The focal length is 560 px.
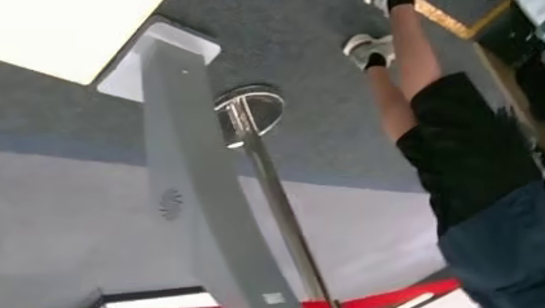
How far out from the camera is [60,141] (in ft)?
6.17

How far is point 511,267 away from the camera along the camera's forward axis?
4.768ft

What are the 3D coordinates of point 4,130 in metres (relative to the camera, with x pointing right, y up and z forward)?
(-0.840, 0.074, 1.728)

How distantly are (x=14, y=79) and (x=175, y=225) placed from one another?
0.62 meters

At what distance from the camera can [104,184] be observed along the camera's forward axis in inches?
86.85

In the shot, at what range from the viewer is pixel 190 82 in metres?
1.66

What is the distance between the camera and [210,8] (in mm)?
1653

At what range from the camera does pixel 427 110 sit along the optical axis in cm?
164.2

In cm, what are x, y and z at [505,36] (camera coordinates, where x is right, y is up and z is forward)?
(92.0, 45.5, 231.3)

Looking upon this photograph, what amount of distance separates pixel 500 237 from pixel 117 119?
4.118 feet

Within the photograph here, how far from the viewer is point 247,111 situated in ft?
7.04

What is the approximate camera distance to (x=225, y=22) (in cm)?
173.2

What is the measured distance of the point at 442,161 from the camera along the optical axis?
1613 mm

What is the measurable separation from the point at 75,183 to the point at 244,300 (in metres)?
1.12

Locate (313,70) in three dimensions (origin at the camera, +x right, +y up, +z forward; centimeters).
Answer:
(15.0, 30.0, 211.4)

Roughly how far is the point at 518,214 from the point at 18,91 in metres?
1.43

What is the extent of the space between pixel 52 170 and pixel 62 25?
1.58m
